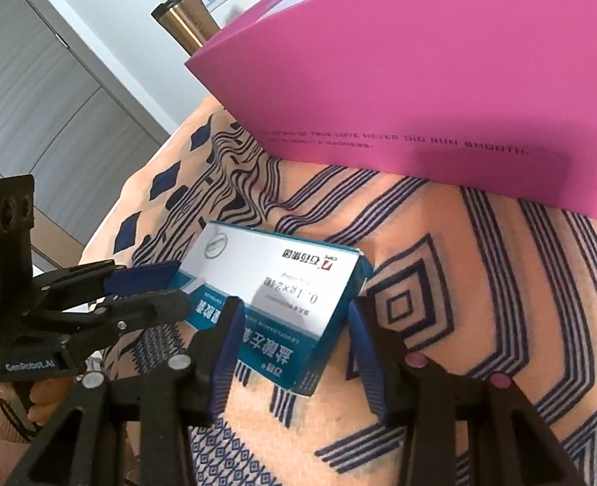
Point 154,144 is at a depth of 127.0 cm.
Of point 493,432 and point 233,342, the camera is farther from point 233,342.
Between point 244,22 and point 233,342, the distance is 22.6 cm.
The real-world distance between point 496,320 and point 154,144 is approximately 149.8 cm.
